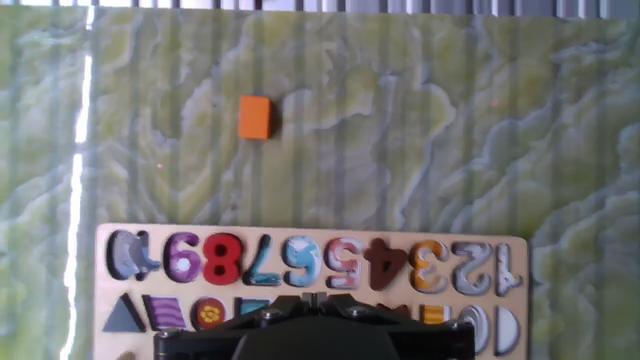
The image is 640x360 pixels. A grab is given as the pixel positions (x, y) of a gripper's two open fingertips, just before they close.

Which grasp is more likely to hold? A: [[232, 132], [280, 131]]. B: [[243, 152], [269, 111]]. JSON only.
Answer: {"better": "A", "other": "finger_hits_object"}

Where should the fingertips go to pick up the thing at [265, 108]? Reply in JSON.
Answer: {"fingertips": [[231, 118], [282, 120]]}

